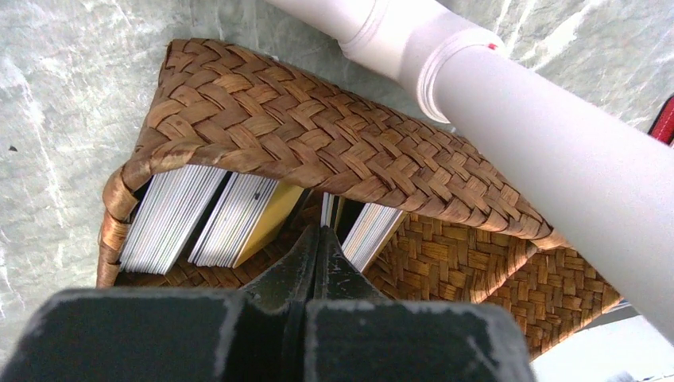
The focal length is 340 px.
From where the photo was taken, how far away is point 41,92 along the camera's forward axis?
136 mm

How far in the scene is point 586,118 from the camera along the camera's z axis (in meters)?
0.074

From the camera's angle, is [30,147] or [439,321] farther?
[30,147]

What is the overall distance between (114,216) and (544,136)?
0.105 metres

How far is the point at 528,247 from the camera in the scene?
0.144 m

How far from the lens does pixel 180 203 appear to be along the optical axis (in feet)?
0.405

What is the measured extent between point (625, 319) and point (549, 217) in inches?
20.61

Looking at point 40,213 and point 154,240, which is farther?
point 40,213

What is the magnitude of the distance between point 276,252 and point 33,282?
148mm

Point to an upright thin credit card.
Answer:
(327, 208)

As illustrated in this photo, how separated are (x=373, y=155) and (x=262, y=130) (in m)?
0.040

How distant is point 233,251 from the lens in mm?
164

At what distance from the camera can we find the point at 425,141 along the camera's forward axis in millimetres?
154

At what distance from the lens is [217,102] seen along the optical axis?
0.330 ft

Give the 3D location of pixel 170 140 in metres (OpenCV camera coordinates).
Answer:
(-0.040, -0.013, 0.083)

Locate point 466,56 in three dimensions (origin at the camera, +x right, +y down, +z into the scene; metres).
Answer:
(0.041, -0.042, 0.106)

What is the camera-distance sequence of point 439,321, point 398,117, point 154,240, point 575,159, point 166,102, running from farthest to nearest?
point 398,117
point 154,240
point 166,102
point 575,159
point 439,321

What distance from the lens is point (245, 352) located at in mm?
39
